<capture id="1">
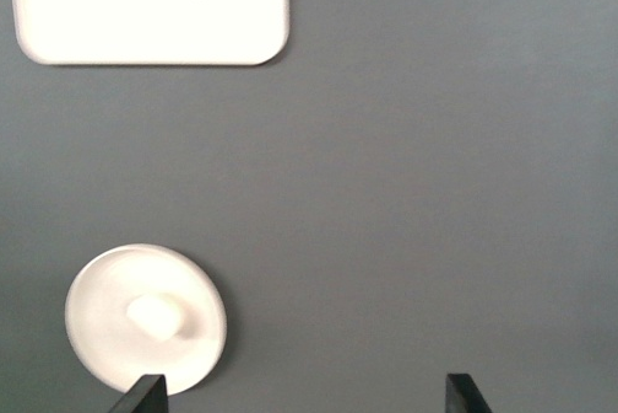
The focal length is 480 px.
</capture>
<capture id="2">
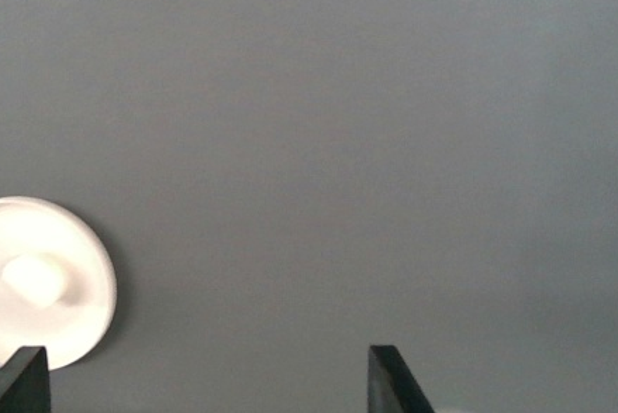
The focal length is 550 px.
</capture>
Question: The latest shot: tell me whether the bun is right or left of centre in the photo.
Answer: Left

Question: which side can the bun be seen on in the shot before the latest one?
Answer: Left

